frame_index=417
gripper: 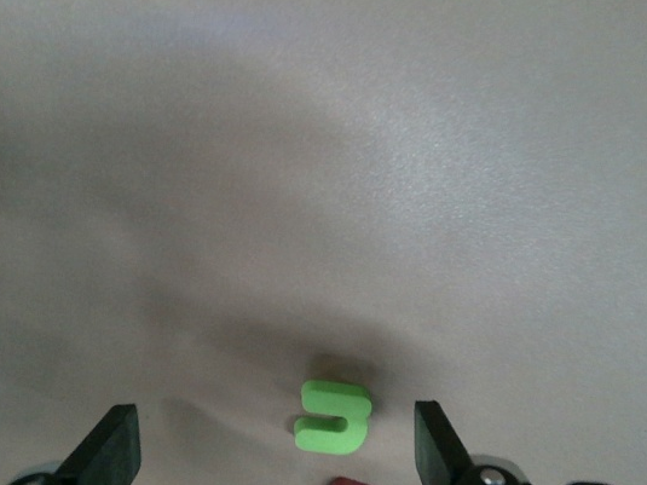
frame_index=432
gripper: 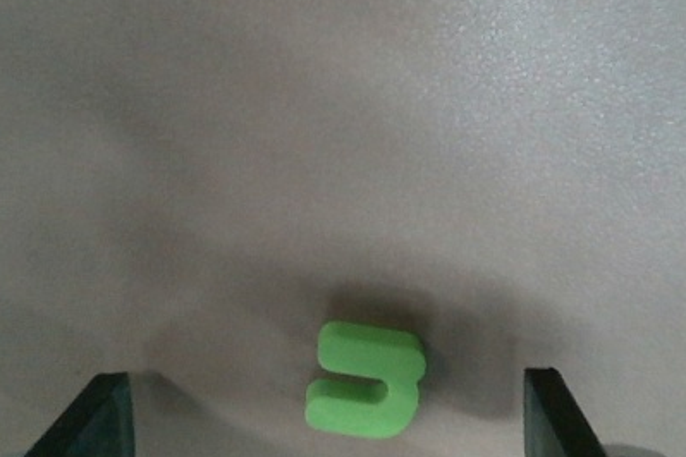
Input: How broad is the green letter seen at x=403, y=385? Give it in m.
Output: 0.021
